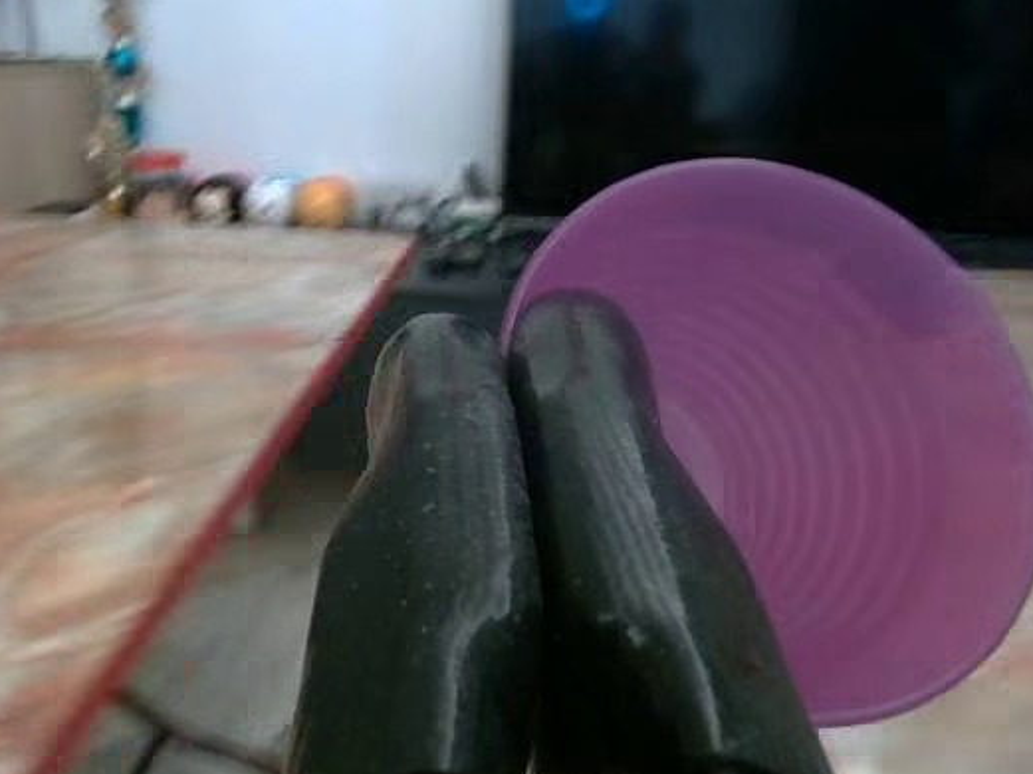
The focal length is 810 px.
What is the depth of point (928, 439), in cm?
11.8
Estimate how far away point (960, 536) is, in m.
0.11
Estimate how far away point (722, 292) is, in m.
0.13
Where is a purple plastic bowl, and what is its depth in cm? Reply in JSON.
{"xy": [849, 409], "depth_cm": 12.9}
